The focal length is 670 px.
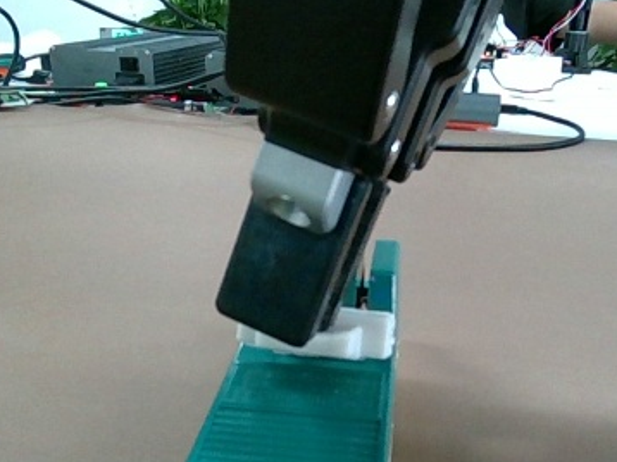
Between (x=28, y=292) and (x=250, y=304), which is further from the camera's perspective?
(x=28, y=292)

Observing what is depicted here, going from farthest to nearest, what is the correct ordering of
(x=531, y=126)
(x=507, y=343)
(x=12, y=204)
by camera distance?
(x=531, y=126), (x=12, y=204), (x=507, y=343)

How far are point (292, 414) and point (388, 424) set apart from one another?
23 mm

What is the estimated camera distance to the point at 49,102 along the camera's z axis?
0.700 m

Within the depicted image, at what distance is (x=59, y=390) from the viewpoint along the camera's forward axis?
218 millimetres

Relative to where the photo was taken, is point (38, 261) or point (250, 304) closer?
point (250, 304)

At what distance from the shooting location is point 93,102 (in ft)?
2.264

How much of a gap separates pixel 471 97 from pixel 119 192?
375 mm

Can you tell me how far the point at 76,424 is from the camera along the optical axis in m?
0.201

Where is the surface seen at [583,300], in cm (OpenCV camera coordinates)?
(12.0, 3.0, 28.4)

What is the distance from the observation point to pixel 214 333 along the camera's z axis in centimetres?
25.5

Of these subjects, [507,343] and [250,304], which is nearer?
[250,304]

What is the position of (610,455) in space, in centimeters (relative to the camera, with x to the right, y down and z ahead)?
(8.9, 6.6, 18.7)

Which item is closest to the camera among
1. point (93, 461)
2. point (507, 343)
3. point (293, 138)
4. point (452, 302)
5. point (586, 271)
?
point (293, 138)

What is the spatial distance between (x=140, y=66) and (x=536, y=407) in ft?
2.036

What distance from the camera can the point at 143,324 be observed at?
26.1cm

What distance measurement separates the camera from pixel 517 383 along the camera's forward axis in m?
0.223

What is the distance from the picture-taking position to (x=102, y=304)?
0.914 feet

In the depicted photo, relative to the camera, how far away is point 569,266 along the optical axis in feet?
1.055

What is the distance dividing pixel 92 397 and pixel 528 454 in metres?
0.137

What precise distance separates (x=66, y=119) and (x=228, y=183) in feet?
0.854

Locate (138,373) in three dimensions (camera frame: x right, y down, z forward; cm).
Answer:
(-5.8, 4.9, 22.9)

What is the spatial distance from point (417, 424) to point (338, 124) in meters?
0.112
